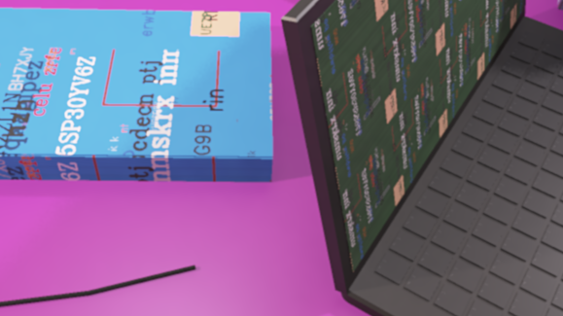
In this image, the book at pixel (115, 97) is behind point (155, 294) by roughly 6.4 centimetres.
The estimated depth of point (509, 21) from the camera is 55.7 centimetres.
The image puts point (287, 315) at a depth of 42.5 centimetres.
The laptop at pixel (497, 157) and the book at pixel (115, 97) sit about 26.3 centimetres from each other.
